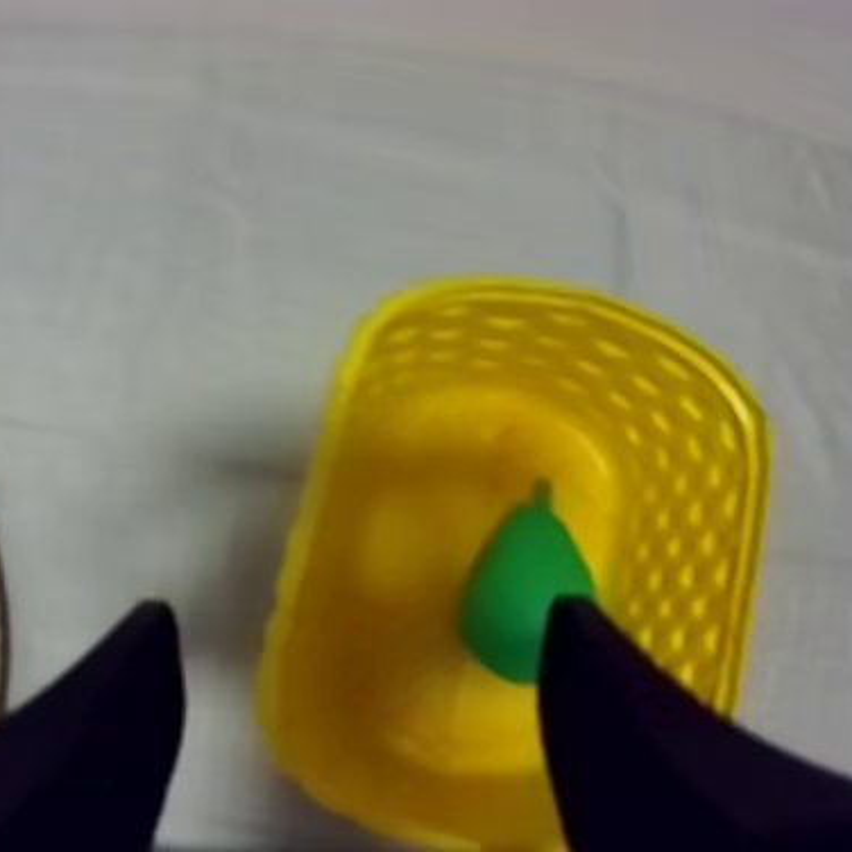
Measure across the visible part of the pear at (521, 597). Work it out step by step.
Actual size ≈ 7.0 cm
Opposite edges: (479, 660), (566, 531)
Size in the image = √((566 - 479)² + (660 - 531)²) = 156 px
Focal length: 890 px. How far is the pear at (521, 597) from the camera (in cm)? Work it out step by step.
Depth = focal length × actual size / size in the image = 890 × 7.0 / 156 = 39.9 cm
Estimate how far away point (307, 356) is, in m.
0.426
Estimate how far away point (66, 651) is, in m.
0.382
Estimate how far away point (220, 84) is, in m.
0.450
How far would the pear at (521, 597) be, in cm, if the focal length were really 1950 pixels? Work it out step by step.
Depth = focal length × actual size / size in the image = 1950 × 7.0 / 156 = 87.5 cm
